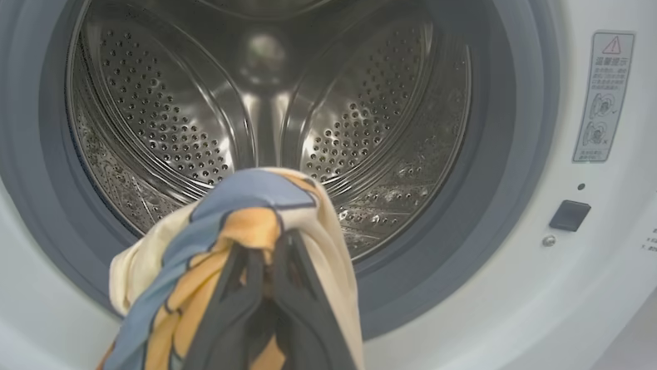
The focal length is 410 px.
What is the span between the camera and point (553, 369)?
1.166ft

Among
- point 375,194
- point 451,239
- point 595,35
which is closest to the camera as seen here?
point 595,35

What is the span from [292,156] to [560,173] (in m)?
0.366

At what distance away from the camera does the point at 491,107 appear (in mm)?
281

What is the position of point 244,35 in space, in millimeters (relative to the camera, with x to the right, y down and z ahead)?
(-102, -183, 482)

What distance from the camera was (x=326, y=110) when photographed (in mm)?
577

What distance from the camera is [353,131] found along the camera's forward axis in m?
0.615

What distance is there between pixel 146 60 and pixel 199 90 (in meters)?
0.076

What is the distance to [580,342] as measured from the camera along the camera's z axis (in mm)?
344

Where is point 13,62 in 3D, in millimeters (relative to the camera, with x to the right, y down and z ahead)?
(-163, -63, 189)

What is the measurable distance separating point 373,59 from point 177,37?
25.4 cm

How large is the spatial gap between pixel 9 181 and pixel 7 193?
0.010 metres

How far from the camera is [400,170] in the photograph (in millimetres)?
618

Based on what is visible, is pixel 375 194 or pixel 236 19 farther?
pixel 375 194

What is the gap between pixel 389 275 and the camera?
342 millimetres

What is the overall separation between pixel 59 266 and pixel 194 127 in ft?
1.081

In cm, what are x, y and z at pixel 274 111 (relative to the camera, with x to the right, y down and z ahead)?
(-7.3, -10.1, 55.0)

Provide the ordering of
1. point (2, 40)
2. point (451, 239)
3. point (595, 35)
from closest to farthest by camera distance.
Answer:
point (2, 40)
point (595, 35)
point (451, 239)

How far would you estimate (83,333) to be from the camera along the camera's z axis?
276 mm

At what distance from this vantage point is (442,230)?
0.330 meters

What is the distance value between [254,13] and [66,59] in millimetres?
284

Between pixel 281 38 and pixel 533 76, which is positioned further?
pixel 281 38

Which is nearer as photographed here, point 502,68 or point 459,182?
point 502,68
